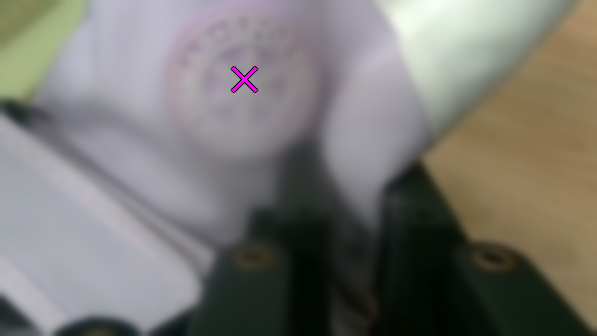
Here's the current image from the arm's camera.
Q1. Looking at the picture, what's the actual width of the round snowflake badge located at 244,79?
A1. Approximately 0.028 m.

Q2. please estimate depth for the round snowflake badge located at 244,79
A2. Approximately 0.091 m.

